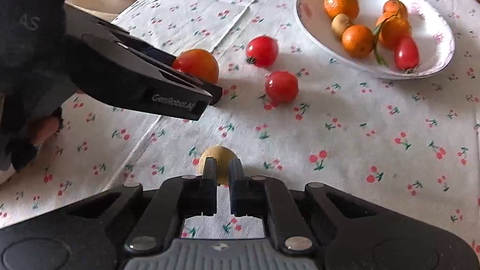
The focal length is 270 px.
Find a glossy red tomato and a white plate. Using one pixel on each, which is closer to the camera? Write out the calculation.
Glossy red tomato: pixel (262, 49), depth ≈ 23.8 cm
White plate: pixel (434, 38), depth ≈ 21.5 cm
Compare the depths: 21.5 < 23.8
Answer: white plate
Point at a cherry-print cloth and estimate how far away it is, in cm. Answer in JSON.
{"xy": [418, 149], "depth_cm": 16.9}
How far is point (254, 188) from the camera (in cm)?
9.5
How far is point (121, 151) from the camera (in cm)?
22.0
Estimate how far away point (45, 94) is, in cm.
11.7
